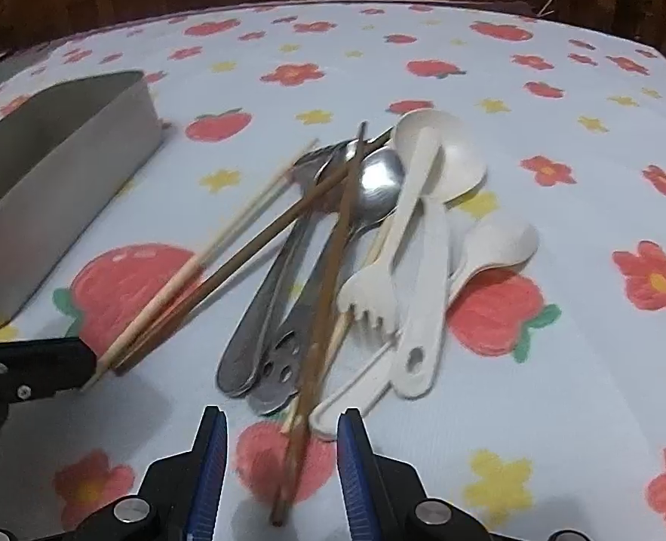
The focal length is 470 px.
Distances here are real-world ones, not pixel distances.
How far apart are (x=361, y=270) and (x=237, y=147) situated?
15.3 centimetres

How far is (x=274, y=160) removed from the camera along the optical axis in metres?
0.284

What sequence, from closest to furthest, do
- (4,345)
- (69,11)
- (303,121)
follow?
1. (4,345)
2. (303,121)
3. (69,11)

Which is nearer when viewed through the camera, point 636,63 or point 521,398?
point 521,398

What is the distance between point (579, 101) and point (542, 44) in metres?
0.168

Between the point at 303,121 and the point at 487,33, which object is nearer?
the point at 303,121

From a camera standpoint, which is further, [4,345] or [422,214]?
[422,214]

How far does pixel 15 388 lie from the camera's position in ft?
0.398

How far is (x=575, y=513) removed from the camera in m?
0.124

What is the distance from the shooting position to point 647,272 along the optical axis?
7.83 inches

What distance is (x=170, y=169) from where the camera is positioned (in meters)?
0.290

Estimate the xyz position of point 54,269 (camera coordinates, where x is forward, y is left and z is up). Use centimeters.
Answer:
(22.7, 15.5, 0.3)

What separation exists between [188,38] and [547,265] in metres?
0.542

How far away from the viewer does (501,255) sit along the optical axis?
19.4 cm

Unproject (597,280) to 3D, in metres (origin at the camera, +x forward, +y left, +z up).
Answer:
(0.197, -0.127, -0.002)

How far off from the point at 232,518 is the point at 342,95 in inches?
12.32

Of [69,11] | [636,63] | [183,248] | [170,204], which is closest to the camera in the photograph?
[183,248]

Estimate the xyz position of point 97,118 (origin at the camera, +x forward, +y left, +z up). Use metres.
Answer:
(0.244, 0.138, 0.095)

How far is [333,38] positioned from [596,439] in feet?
1.526

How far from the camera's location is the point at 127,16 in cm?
131.2

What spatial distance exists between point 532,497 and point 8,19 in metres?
2.214

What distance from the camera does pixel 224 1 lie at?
1.225m

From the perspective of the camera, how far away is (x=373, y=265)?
0.657ft
